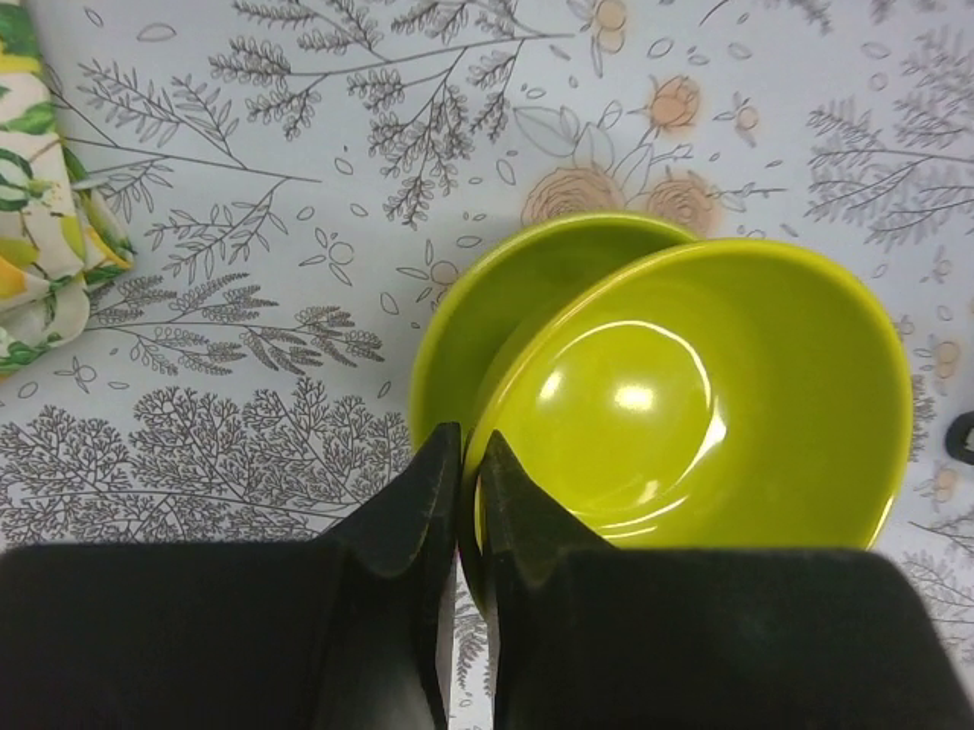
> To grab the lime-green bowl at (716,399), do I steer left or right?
Right
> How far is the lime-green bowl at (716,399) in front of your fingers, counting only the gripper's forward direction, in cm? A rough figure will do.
Approx. 3 cm
